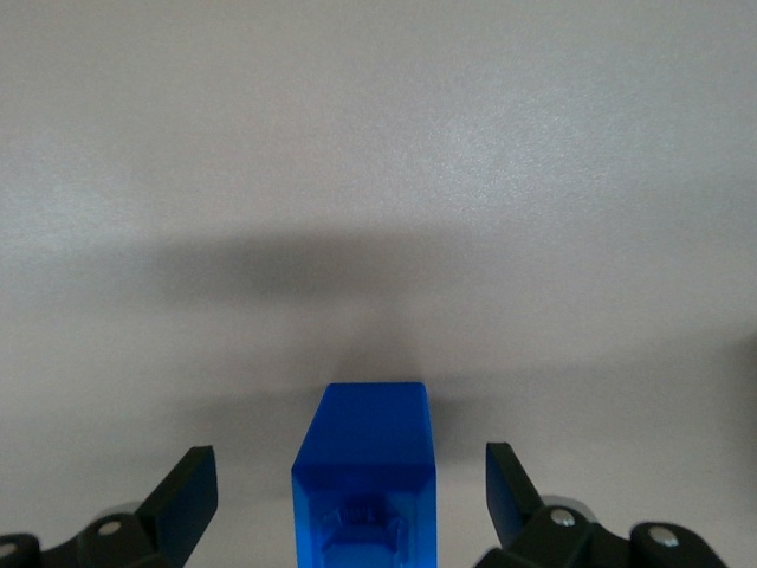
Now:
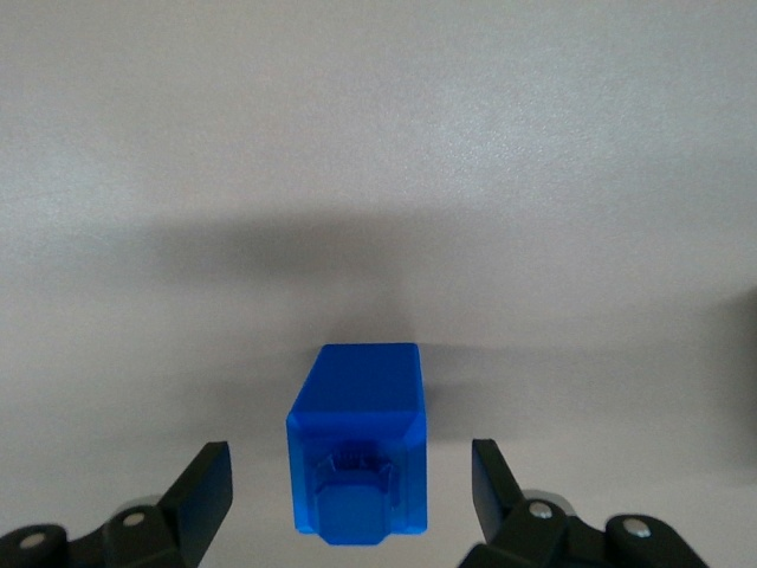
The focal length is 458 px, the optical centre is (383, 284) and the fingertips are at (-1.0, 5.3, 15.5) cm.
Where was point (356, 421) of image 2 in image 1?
[364, 472]
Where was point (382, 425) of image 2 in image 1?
[390, 477]
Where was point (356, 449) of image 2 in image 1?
[363, 501]
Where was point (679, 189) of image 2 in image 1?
[683, 215]
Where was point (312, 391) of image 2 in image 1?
[318, 436]
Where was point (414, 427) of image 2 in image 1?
[423, 478]
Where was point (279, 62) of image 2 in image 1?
[287, 101]
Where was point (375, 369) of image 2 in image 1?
[382, 412]
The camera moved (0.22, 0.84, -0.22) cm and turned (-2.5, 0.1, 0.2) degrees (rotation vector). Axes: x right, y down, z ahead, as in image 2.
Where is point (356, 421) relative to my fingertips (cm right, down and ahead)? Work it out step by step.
In image 1: (364, 472)
Lens distortion: small
Without the rotation = (364, 472) rotated by (2.5, -0.1, -0.2) degrees = (364, 449)
Parallax in y = 449 - 421 = 28 px
Pixels from centre = 449 - 284 = 165 px
Depth = (focal length * move down - pixels from centre * move ahead) / parallax = (458 * 0.84 - 165 * (-0.22)) / 28 = (384.72 - (-36.3)) / 28 = 421.02 / 28 = 15.0 cm
Right of the camera = (x - centre x) * depth / focal length = (356 - 383) * 15.0 / 458 = -0.9 cm
Down from the camera = (y - centre y) * depth / focal length = (421 - 284) * 15.0 / 458 = 4.5 cm
Offset = (right, down, depth) - fingertips = (-0.9, 4.5, 15.0) - (-1.0, 5.3, 15.5) = (0.1, -0.8, -0.5) cm
Is that point where the fingertips would close? yes
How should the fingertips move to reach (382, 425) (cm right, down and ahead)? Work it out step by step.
In image 1: (390, 477)
Lens distortion: small
Without the rotation = (390, 477) rotated by (2.5, -0.1, -0.2) degrees = (390, 454)
Parallax in y = 454 - 425 = 29 px
Pixels from centre = 454 - 284 = 170 px
Depth = (focal length * move down - pixels from centre * move ahead) / parallax = (458 * 0.84 - 170 * (-0.22)) / 29 = (384.72 - (-37.4)) / 29 = 422.12 / 29 = 14.6 cm
Right of the camera = (x - centre x) * depth / focal length = (382 - 383) * 14.6 / 458 = 0.0 cm
Down from the camera = (y - centre y) * depth / focal length = (425 - 284) * 14.6 / 458 = 4.5 cm
Offset = (right, down, depth) - fingertips = (0.0, 4.5, 14.6) - (-1.0, 5.3, 15.5) = (1.0, -0.8, -0.9) cm
Is that point where the fingertips would close? yes
